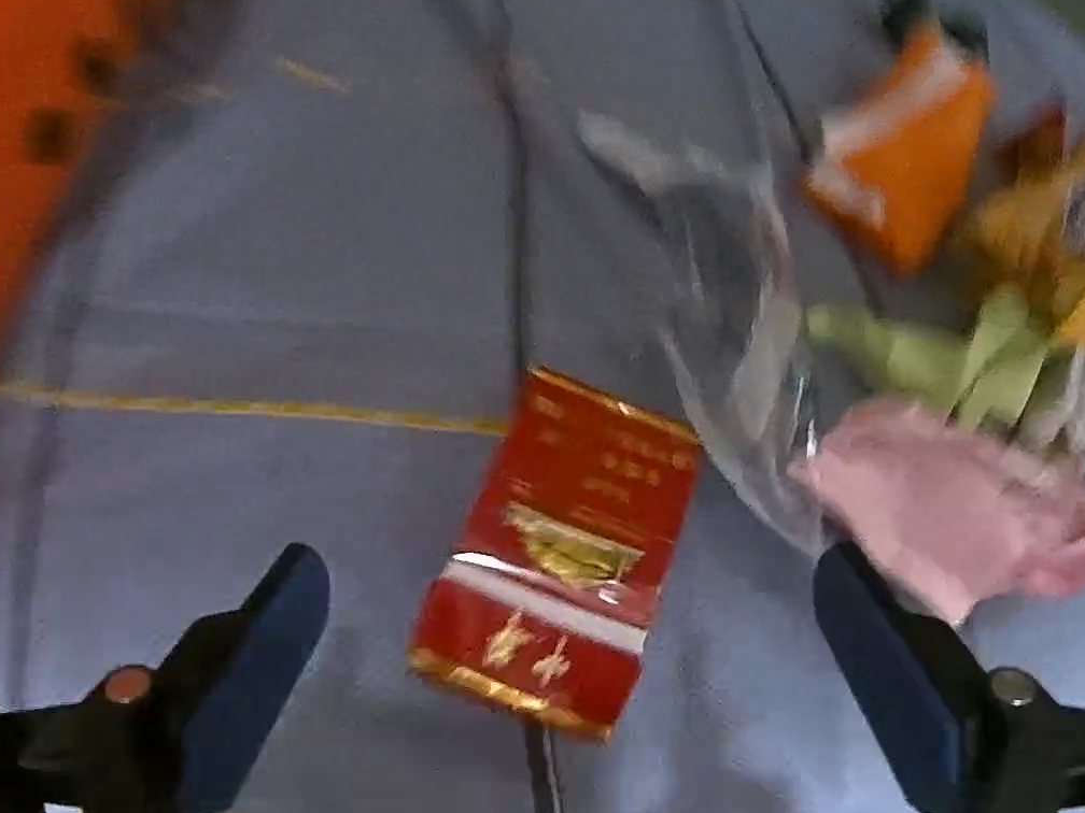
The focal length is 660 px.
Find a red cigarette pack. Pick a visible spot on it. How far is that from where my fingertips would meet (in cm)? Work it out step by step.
Where the fingertips would meet: pixel (567, 545), depth ≈ 13.1 cm
Red cigarette pack: pixel (562, 553), depth ≈ 17.1 cm
Ahead = object depth - fingertip depth = 17.1 - 13.1 = 4.0 cm
Right of the fingertips ≈ -0.1 cm
Down from the fingertips ≈ 1.3 cm
Distance = √(ahead² + right² + down²) = √(4.0² + (-0.1)² + 1.3²) = 4.2 cm
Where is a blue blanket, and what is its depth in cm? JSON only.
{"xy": [293, 284], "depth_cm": 21.5}
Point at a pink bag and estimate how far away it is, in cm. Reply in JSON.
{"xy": [949, 510], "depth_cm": 17.7}
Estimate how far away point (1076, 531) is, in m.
0.163
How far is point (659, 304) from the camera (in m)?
0.237
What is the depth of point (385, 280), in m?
0.223
